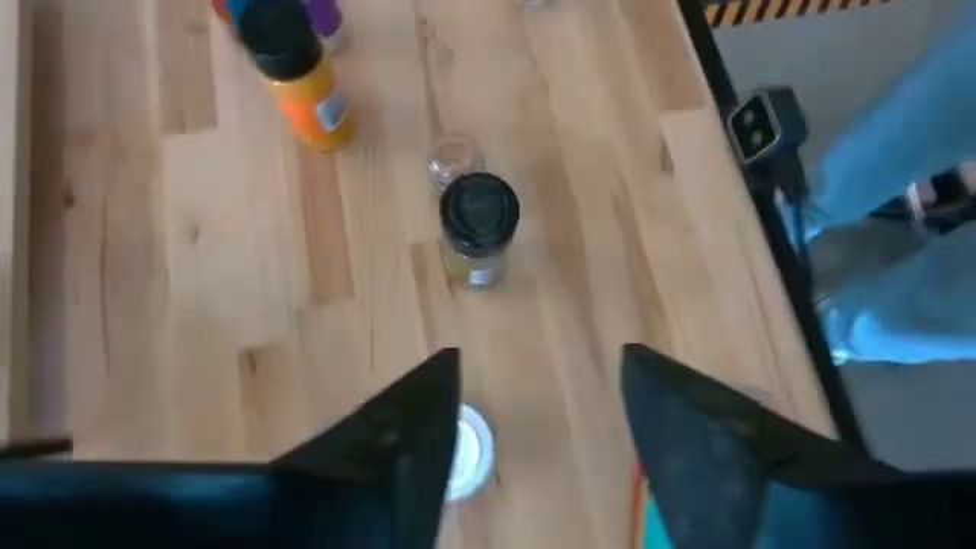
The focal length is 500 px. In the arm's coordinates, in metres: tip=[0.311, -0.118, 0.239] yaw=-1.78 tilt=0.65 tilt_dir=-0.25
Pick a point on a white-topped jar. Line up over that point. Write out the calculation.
White-topped jar: at (475, 443)
Where the gripper would land: (495, 409)
Offset right in the image ≈ -0.014 m
Offset up in the image ≈ -0.022 m
Image right, in the arm's axes = (cos(yaw), sin(yaw)) = (cos(-1.78), sin(-1.78)) = (-0.208, -0.978)
Image up, in the arm's axes = (-sin(yaw), cos(yaw)) = (0.978, -0.208)
Move = offset right · image right + offset up · image up = -0.014 · (-0.208, -0.978) + (-0.022) · (0.978, -0.208) = (-0.019, 0.018) m
Target = tip + move = (0.311, -0.118) + (-0.019, 0.018) = (0.292, -0.100) m
Distance to move = √((-0.019)² + 0.018²) = 0.026 m
Already lined up (within 0.02 m)? 0.026 ≥ 0.02, so no
